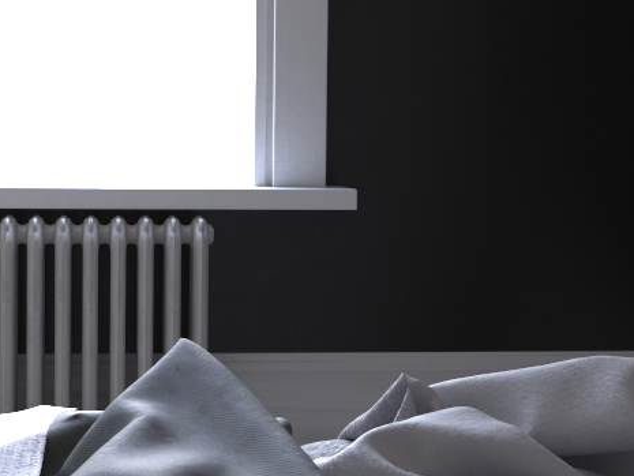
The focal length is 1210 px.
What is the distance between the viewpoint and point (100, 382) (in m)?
4.13

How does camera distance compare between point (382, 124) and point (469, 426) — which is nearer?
point (469, 426)

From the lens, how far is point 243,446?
1294mm

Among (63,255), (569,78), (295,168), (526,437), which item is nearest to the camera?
(526,437)

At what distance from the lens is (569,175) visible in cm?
438

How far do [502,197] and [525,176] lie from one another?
11 cm

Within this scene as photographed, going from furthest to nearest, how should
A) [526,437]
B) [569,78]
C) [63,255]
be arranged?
[569,78] > [63,255] > [526,437]

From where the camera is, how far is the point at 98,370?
162 inches

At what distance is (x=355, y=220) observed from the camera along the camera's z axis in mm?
4260

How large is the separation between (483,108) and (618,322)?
909mm

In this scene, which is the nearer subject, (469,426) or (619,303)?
(469,426)

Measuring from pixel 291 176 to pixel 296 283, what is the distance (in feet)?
1.32

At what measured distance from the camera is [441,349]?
14.3 feet

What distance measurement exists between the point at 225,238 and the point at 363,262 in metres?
0.49

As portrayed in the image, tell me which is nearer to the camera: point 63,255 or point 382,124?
point 63,255

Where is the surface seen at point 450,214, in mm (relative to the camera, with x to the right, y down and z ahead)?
(465, -84, 4318)

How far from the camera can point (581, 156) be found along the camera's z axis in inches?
172

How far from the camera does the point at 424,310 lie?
4332mm

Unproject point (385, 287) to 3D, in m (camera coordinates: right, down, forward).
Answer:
(0.24, 0.17, 4.30)

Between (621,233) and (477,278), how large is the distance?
0.54m

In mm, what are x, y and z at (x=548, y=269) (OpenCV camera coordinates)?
(813, 108, 4397)

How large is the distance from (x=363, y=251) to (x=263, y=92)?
2.20 ft

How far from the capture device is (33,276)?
3698mm
